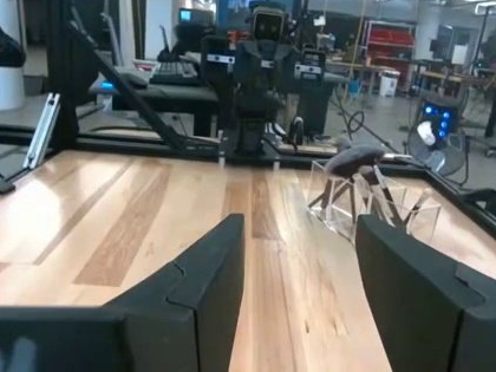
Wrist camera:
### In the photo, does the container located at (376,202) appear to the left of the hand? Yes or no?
no

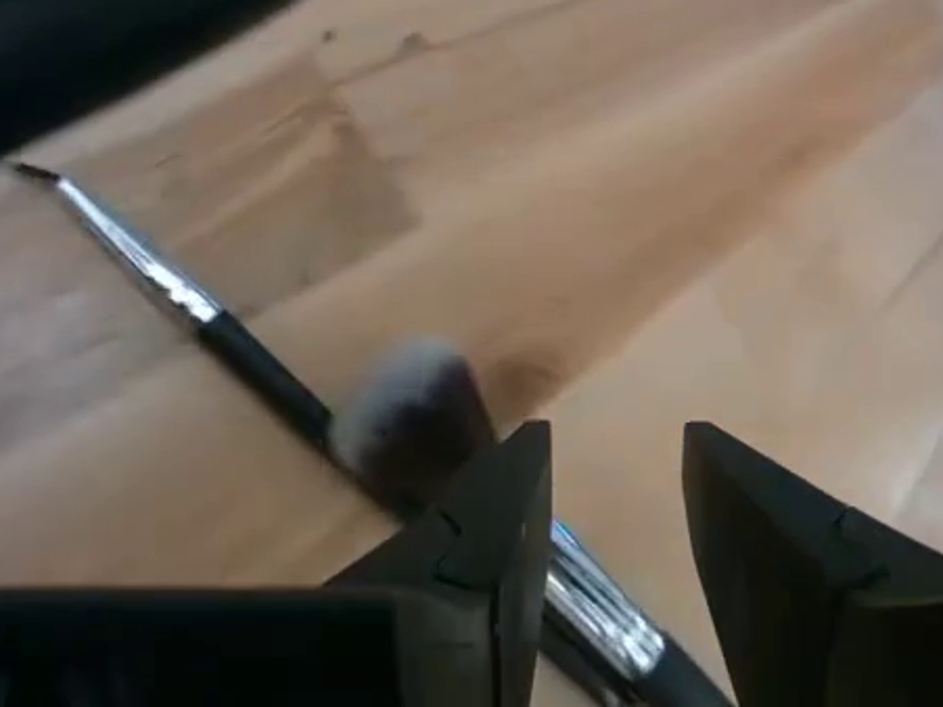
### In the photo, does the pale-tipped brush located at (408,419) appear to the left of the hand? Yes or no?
yes

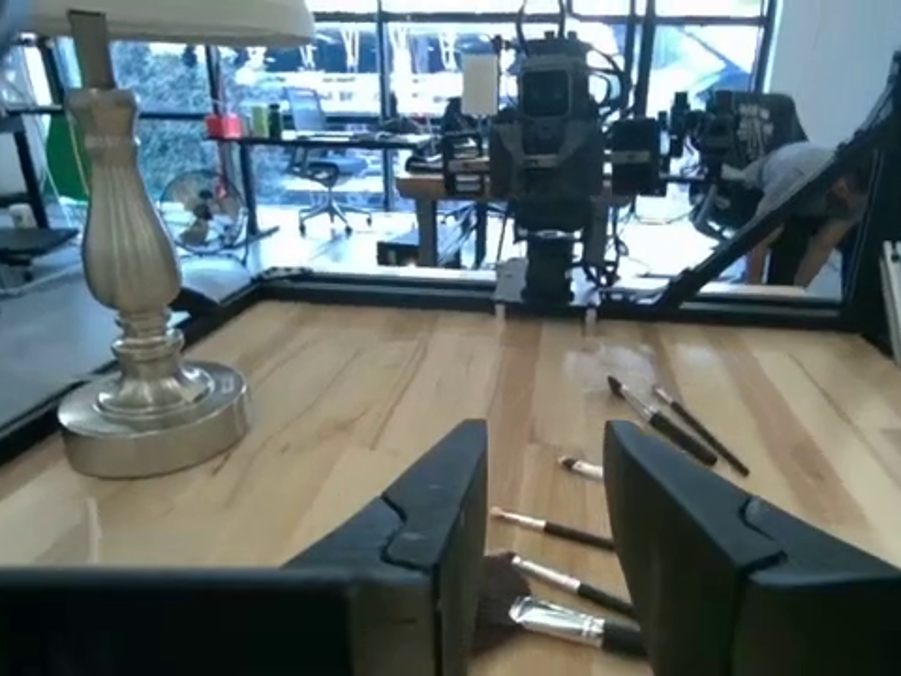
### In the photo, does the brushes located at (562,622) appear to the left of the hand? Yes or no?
no

